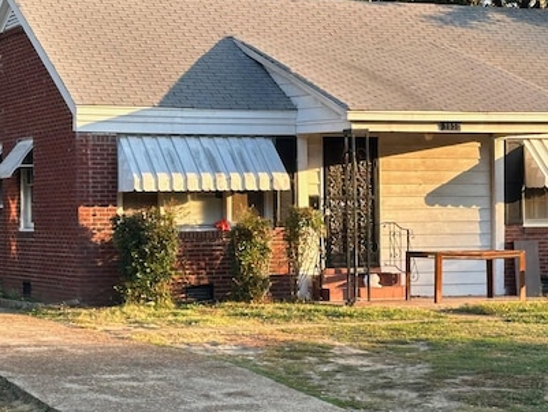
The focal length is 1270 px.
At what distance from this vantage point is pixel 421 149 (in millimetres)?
20705

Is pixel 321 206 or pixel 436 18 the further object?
pixel 436 18

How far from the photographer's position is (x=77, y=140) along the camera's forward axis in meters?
18.8

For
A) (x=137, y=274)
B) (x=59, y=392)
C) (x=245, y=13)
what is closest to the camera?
(x=59, y=392)

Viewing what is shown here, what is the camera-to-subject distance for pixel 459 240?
20875 mm

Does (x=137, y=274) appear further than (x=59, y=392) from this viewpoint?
Yes

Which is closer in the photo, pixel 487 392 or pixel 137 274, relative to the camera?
pixel 487 392

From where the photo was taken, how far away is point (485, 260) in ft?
68.3

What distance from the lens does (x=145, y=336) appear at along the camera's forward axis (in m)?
15.6

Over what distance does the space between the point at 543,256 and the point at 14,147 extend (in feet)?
30.1

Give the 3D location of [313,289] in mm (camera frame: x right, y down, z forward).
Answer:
(627, 1321, 20029)

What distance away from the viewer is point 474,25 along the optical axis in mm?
23986

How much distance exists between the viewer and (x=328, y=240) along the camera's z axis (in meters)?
20.3

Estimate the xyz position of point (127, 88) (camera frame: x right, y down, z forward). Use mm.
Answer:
(-2206, -1774, 19289)

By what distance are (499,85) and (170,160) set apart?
218 inches

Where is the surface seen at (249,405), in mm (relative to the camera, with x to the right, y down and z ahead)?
(-215, 1742, 11038)

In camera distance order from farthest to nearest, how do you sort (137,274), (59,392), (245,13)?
1. (245,13)
2. (137,274)
3. (59,392)

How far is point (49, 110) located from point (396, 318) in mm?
6568

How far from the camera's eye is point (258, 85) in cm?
2036

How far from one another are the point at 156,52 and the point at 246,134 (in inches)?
85.3

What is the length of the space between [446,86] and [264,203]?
11.1 ft

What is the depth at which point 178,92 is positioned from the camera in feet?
64.4

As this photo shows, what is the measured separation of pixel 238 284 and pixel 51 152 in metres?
3.64
